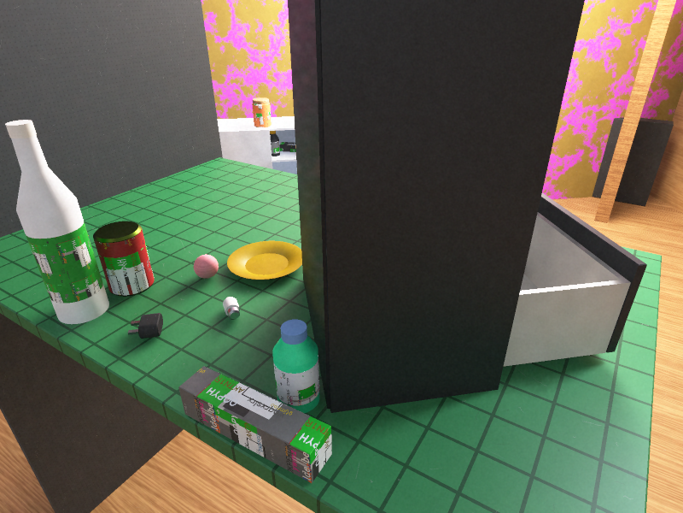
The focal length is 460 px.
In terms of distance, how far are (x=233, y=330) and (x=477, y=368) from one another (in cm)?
36.0

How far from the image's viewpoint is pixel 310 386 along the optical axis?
54.8 centimetres

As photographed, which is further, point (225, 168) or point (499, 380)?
point (225, 168)

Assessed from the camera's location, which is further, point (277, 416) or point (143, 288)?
point (143, 288)

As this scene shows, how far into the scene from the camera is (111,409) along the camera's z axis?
1346 millimetres

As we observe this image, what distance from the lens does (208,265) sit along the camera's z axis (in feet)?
2.653

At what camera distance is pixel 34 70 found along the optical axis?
952 mm

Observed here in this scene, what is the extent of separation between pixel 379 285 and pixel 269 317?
299 millimetres

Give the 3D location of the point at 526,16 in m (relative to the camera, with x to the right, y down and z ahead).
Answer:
(0.151, -0.195, 0.377)

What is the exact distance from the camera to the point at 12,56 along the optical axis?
0.913m

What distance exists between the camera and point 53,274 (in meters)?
0.675

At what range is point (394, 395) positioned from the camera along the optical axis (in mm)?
568

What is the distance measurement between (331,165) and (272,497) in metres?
1.312

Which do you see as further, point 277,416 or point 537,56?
point 277,416

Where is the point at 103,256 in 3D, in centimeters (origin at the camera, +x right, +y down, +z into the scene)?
(-38.4, 0.1, 74.6)

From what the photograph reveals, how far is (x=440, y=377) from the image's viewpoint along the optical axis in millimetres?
567

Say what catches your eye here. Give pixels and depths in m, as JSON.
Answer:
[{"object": "bottle", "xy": [296, 367], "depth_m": 0.525}, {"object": "can", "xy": [124, 258], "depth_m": 0.748}, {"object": "plate", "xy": [265, 260], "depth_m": 0.880}, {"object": "plug", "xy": [231, 308], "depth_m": 0.719}]

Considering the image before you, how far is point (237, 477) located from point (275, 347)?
44.69 inches
